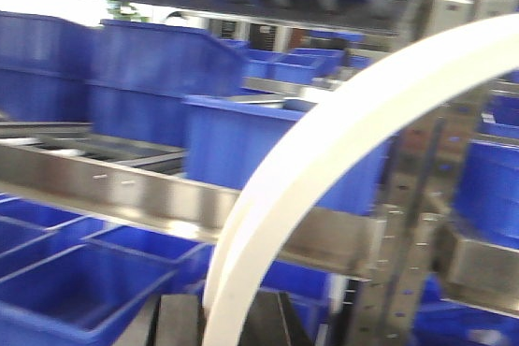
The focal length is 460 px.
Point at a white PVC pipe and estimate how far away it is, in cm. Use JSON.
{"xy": [295, 167], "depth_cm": 8.0}
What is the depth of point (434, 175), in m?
0.77
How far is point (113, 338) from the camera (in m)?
1.06
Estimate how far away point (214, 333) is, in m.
0.09
